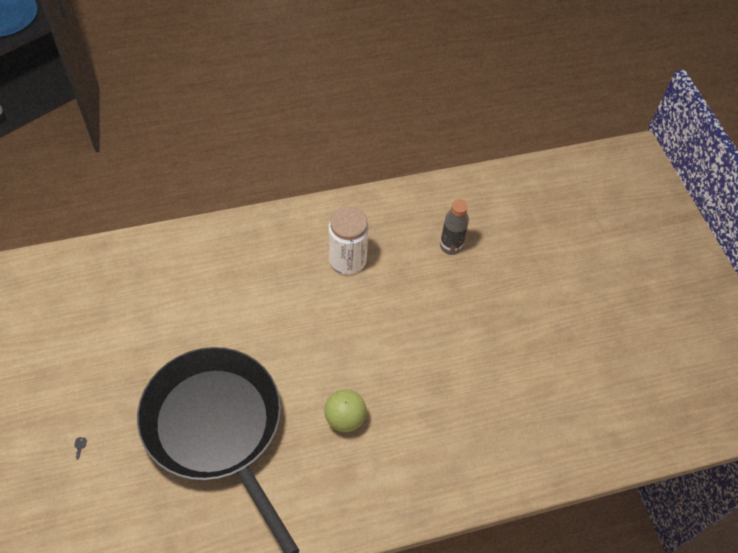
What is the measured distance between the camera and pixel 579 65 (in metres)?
3.15

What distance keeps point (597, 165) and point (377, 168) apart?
118.2cm

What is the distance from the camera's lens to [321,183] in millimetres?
2792

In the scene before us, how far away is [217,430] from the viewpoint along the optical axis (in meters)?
1.40

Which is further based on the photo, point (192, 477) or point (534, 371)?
point (534, 371)

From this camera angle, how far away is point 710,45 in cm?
324.5

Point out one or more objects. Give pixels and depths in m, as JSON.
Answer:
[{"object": "bottle", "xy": [455, 228], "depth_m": 1.545}, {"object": "pan", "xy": [213, 421], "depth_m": 1.410}]

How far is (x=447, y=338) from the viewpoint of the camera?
59.81 inches

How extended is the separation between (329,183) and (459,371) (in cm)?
143.2

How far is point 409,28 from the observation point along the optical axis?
127.00 inches

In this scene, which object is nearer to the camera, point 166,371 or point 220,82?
point 166,371

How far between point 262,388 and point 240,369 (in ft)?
0.18

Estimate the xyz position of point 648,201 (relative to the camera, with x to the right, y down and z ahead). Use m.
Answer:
(0.586, -0.158, 1.713)

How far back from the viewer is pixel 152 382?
4.604ft

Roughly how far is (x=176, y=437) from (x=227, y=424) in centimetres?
8.7

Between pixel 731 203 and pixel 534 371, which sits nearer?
pixel 534 371

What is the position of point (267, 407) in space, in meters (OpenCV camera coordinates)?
(-0.176, 0.228, 1.420)

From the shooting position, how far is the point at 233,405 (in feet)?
4.68
